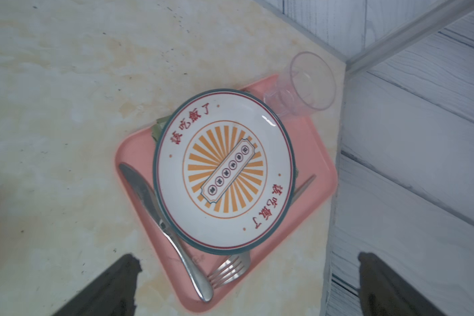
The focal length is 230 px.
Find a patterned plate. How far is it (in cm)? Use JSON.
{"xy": [224, 157], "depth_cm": 31.4}
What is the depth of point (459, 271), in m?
0.311
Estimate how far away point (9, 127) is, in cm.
23.5
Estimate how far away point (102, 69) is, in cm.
28.7
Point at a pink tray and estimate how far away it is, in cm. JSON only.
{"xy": [134, 152], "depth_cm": 27.9}
